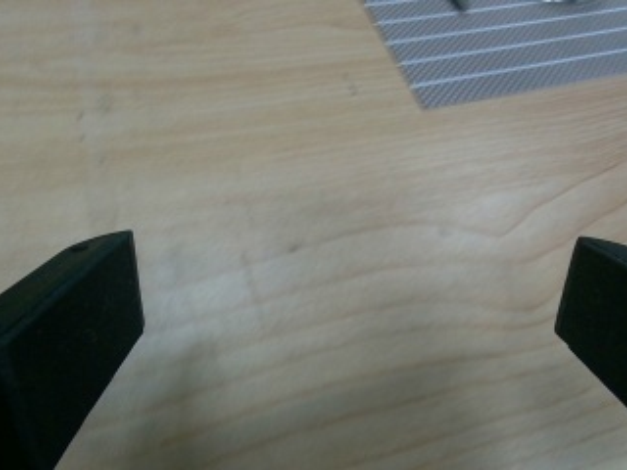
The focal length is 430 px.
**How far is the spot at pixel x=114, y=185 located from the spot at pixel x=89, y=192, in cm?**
Approx. 0.8 cm.

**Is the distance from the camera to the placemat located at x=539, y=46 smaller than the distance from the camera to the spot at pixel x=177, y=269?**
No.

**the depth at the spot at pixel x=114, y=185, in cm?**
Approx. 13.6 cm.

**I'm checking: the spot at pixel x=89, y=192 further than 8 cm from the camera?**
Yes.

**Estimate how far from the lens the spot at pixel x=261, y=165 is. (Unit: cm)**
Approx. 14.3 cm.

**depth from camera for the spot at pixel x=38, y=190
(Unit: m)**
Approx. 0.134 m.

